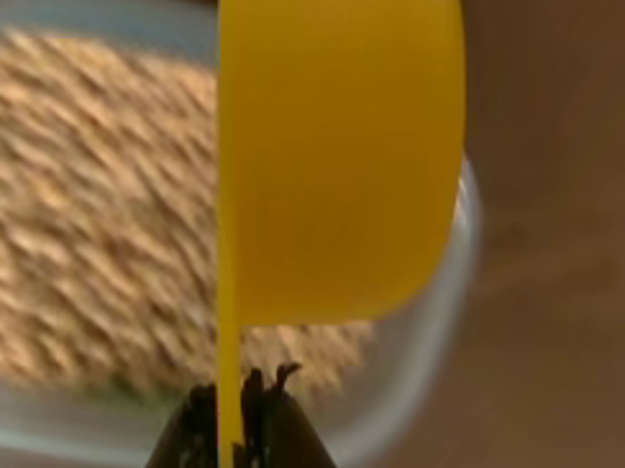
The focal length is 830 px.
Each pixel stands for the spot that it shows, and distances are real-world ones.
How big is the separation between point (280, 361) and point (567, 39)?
6.41 inches

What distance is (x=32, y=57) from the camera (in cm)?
19.9

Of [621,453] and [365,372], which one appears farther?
[621,453]

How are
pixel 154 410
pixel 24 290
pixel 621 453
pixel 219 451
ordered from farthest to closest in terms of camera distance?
pixel 621 453
pixel 154 410
pixel 24 290
pixel 219 451

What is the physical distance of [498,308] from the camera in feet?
1.124

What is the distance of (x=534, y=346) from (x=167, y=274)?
0.593 feet

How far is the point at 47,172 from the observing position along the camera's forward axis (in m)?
0.208

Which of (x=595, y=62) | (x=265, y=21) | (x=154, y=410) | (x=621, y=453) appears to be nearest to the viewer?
(x=265, y=21)

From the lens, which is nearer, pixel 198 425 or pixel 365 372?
pixel 198 425

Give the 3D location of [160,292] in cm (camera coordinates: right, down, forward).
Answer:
(-4.3, 1.6, 23.3)

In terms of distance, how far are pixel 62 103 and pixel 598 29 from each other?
20.8cm

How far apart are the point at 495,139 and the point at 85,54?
0.169m

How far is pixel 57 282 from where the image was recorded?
0.710ft

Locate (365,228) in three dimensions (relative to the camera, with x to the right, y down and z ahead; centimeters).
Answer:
(0.6, -0.1, 11.1)

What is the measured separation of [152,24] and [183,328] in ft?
0.296

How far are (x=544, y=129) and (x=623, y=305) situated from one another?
8.9 centimetres

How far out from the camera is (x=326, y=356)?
0.851 feet

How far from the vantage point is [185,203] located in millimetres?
230

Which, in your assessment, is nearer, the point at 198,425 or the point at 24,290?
the point at 198,425

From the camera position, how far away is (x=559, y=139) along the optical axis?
12.88 inches

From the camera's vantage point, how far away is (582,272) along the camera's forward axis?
0.351 m

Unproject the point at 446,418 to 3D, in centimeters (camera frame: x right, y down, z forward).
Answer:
(5.3, 7.4, 35.1)

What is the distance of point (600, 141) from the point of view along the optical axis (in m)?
0.334
